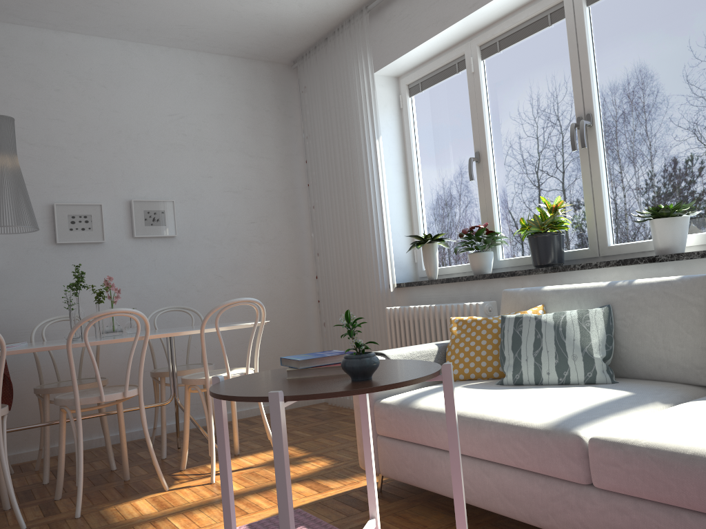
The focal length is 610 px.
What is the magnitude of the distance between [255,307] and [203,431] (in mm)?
774

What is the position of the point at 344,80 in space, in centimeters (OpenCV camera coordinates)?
(-6, -144, 452)

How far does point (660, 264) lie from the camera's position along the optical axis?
269 centimetres

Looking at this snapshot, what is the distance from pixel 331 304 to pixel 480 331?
2.26 metres

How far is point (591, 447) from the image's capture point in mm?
1708

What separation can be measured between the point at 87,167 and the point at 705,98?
12.4ft

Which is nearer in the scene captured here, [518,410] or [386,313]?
[518,410]

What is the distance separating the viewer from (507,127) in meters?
3.70

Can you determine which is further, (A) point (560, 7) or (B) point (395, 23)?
(B) point (395, 23)

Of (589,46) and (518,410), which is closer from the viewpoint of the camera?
(518,410)

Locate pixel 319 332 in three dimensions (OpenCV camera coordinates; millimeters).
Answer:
(-286, 489, 5223)

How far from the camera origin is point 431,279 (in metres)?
4.00

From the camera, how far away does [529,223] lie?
3.20 metres

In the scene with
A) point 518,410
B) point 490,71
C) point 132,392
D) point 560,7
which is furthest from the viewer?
point 490,71

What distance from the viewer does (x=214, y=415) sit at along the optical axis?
386 centimetres

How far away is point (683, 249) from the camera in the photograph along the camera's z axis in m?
2.69

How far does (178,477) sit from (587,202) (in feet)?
8.56

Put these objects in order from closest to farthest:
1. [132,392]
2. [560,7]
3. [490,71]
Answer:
1. [132,392]
2. [560,7]
3. [490,71]

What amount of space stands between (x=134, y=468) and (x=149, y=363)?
104 centimetres

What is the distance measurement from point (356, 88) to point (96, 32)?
1894 millimetres

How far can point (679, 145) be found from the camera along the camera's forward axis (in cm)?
284

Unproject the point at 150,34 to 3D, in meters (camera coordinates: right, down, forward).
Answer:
(-1.48, -1.76, 4.46)

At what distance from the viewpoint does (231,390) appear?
152 cm
